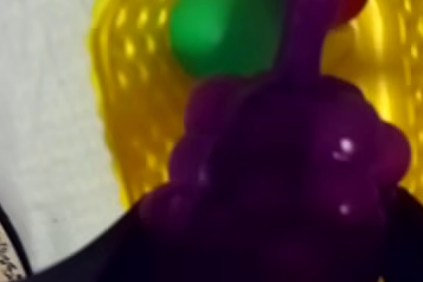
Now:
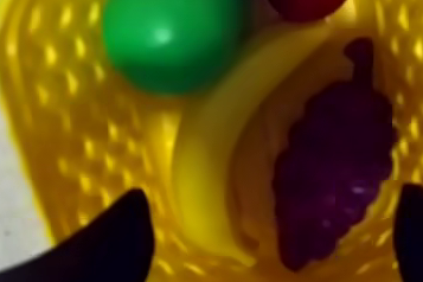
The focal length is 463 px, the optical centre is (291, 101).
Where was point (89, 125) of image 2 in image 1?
[153, 110]
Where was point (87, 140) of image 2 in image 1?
[151, 123]
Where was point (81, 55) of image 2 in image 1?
[151, 50]
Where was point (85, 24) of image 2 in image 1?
[155, 25]
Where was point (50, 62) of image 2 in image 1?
[129, 53]
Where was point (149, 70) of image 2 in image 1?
[210, 65]
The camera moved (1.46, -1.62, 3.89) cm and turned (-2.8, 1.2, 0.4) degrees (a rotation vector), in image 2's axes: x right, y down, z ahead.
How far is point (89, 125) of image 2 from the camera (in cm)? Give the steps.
Same point in image 1: (153, 110)
Lens distortion: too large to triangulate
Depth ≈ 19.0 cm
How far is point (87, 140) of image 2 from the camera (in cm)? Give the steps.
Same point in image 1: (151, 123)
Lens distortion: too large to triangulate
Depth ≈ 18.8 cm
